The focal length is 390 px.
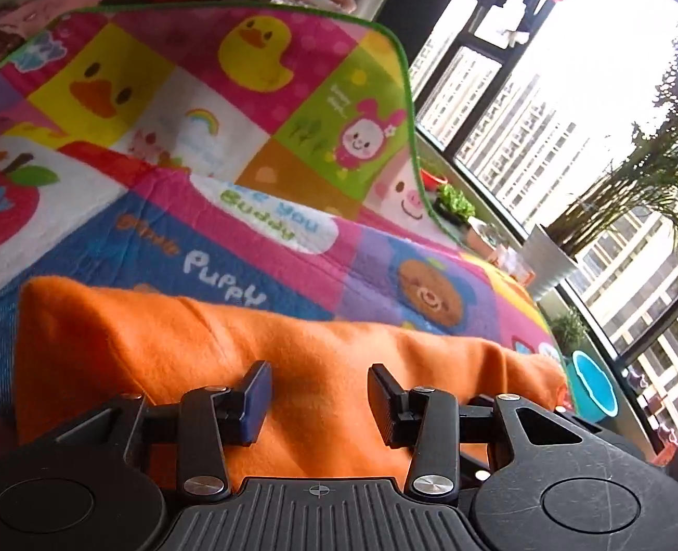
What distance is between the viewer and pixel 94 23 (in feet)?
1.517

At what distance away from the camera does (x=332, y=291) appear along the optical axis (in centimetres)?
32.3

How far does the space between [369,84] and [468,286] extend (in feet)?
1.128

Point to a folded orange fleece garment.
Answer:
[316,351]

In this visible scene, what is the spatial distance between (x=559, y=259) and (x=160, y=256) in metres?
1.798

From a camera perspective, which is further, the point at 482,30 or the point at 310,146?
the point at 482,30

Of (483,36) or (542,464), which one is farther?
(483,36)

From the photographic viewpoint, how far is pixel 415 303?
0.372 metres

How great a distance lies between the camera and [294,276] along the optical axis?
0.312 meters

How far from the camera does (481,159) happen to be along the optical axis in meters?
2.743

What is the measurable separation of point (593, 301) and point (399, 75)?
2.052 m

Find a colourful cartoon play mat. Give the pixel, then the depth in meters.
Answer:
[223, 106], 0.506 meters

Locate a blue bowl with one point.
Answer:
(595, 383)

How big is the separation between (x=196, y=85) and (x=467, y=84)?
2.958 meters

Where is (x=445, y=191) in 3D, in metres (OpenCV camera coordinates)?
(0.697, -0.548, 2.441)

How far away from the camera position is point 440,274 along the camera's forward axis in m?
0.429

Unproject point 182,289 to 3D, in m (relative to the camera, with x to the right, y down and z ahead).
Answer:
(-0.103, 0.009, 0.242)

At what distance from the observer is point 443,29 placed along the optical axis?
306.2cm

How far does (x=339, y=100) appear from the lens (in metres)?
0.554

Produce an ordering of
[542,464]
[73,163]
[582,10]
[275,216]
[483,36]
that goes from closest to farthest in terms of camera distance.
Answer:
1. [542,464]
2. [73,163]
3. [275,216]
4. [582,10]
5. [483,36]
